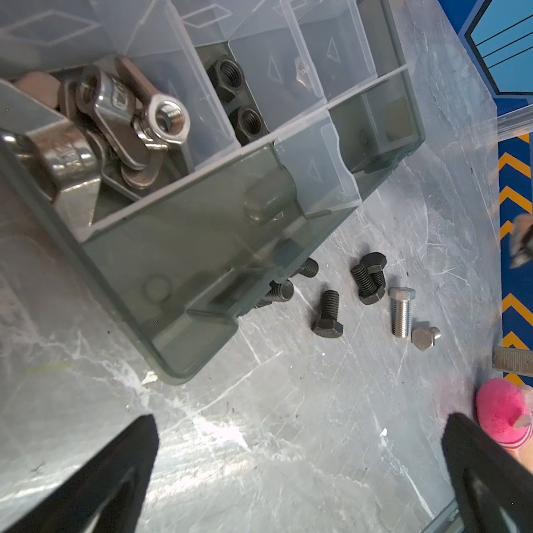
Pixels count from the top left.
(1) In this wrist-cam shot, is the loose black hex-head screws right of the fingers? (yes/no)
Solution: Yes
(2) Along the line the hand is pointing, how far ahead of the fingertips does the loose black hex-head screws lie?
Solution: 137 mm or so.
